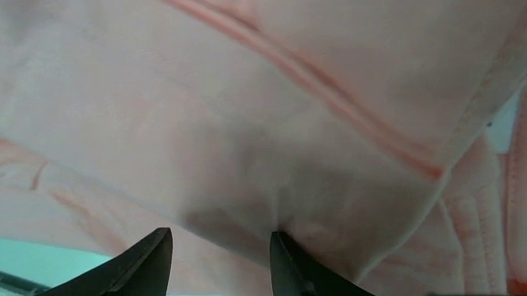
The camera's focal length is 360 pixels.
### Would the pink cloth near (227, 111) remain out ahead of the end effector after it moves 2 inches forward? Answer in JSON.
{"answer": false}

